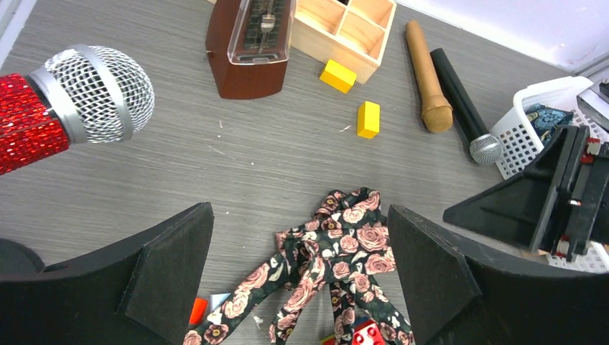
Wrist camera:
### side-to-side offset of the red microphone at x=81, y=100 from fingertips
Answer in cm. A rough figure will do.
left 10 cm

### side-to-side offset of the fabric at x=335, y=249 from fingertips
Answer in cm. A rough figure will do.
right 4 cm

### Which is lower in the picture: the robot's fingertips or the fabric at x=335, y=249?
the fabric at x=335, y=249

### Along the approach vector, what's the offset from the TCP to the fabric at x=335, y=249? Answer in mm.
about 87 mm

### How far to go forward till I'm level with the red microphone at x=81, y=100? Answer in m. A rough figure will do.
about 0.03 m

